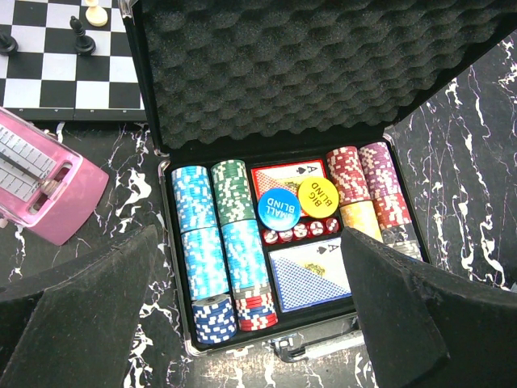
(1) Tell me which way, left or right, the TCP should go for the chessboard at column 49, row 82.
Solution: Left.
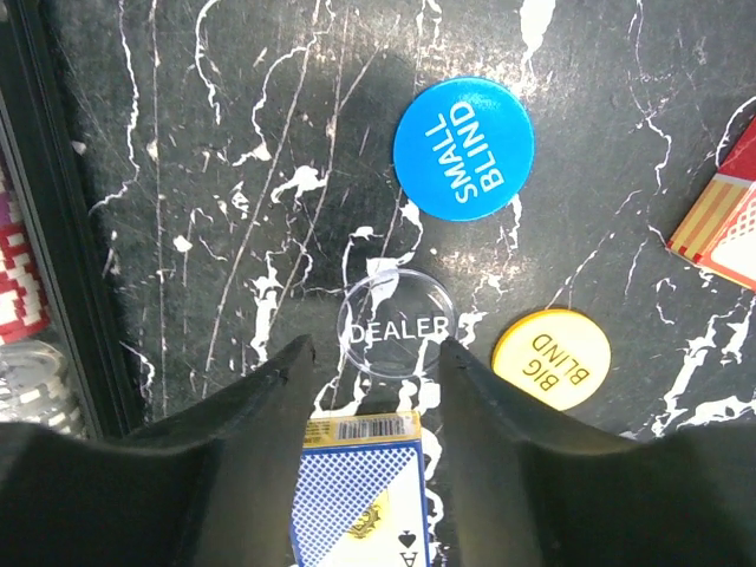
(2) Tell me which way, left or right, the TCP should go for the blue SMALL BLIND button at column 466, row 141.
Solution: Right.
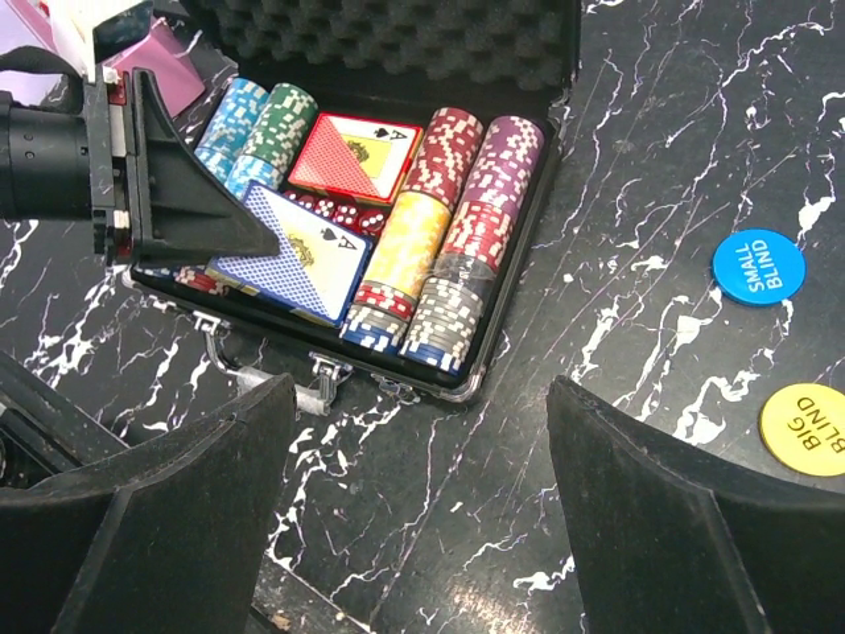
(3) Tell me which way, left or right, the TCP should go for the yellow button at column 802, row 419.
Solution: Right.
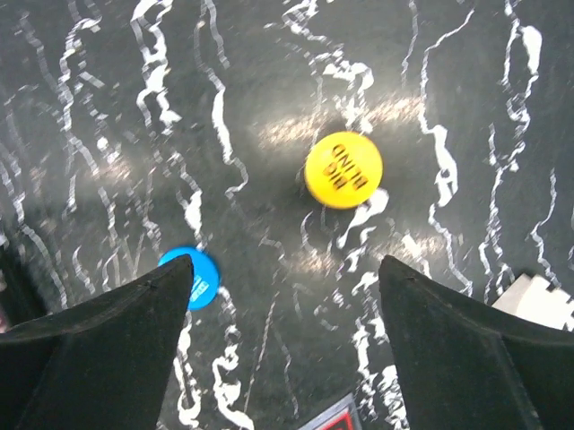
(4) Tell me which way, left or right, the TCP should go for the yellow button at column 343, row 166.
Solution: Right.
